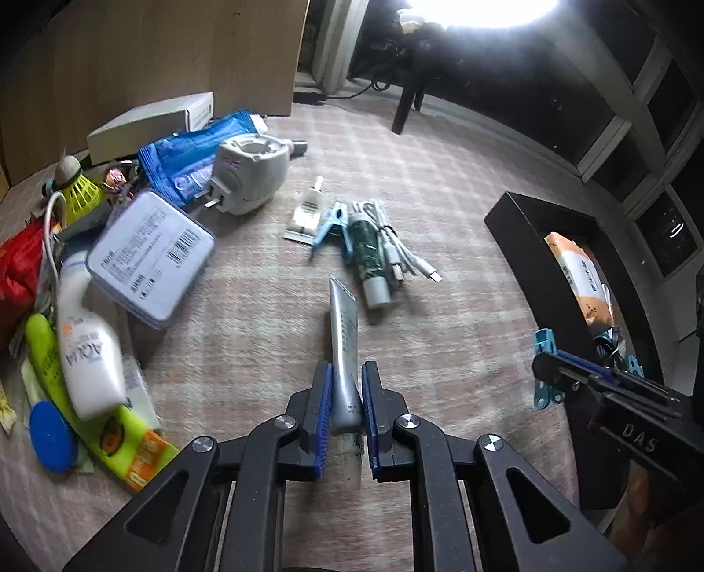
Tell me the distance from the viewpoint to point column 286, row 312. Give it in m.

Looks like 0.167 m.

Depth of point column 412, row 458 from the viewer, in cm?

Close to 6.7 cm.

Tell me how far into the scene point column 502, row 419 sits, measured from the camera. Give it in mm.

Maybe 164 mm.

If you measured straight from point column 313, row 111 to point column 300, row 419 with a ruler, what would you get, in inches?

approx 14.8 in

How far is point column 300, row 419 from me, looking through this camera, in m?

Somewhere near 0.080 m.

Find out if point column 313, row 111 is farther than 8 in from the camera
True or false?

True.

